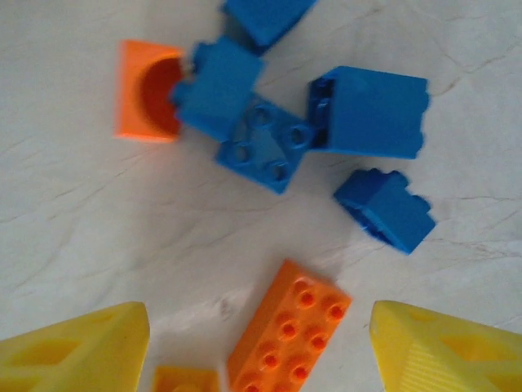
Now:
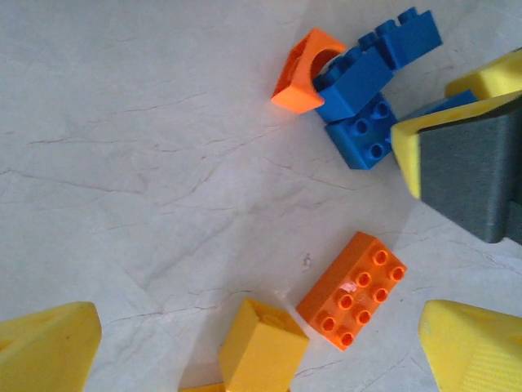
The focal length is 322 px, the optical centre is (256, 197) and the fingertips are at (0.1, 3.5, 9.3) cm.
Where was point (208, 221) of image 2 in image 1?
[82, 291]
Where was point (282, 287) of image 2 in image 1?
[202, 343]
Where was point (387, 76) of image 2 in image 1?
[255, 67]
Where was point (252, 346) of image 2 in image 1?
out of view
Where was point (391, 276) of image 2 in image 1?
[327, 318]
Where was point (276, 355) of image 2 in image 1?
out of view
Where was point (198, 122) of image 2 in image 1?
[31, 176]
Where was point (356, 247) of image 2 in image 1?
[280, 285]
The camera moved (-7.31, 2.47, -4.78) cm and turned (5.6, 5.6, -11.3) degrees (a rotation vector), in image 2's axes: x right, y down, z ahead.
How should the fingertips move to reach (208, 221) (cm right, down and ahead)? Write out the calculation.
In image 1: (82, 291)
Lens distortion: small
With the camera's turn undone = (82, 291) rotated by (-5.6, -5.6, 11.3) degrees = (13, 290)
Disparity in x = 13 - 208 = -195 px
Pixels from centre = 13 - 256 = -243 px
Depth = (focal length * move right - pixels from centre * move ahead) / disparity = (322 * (-7.31) - (-243) * (-4.78)) / (-195) = (-2353.82 - 1161.54) / (-195) = -3515.36 / (-195) = 18.0 cm
Right of the camera = (x - centre x) * depth / focal length = (208 - 256) * 18.0 / 322 = -2.7 cm
Down from the camera = (y - centre y) * depth / focal length = (221 - 197) * 18.0 / 322 = 1.3 cm
Offset = (right, down, depth) - fingertips = (-2.7, 1.3, 18.0) - (0.1, 3.5, 9.3) = (-2.8, -2.2, 8.7) cm
Between the fingers? no
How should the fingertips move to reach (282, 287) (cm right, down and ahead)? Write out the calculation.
In image 1: (202, 343)
Lens distortion: small
With the camera's turn undone = (202, 343) rotated by (-5.6, -5.6, 11.3) degrees = (132, 369)
Disparity in x = 132 - 282 = -150 px
Pixels from centre = 132 - 256 = -124 px
Depth = (focal length * move right - pixels from centre * move ahead) / disparity = (322 * (-7.31) - (-124) * (-4.78)) / (-150) = (-2353.82 - 592.72) / (-150) = -2946.54 / (-150) = 19.6 cm
Right of the camera = (x - centre x) * depth / focal length = (282 - 256) * 19.6 / 322 = 1.6 cm
Down from the camera = (y - centre y) * depth / focal length = (287 - 197) * 19.6 / 322 = 5.5 cm
Offset = (right, down, depth) - fingertips = (1.6, 5.5, 19.6) - (0.1, 3.5, 9.3) = (1.5, 2.0, 10.3) cm
Between the fingers? no
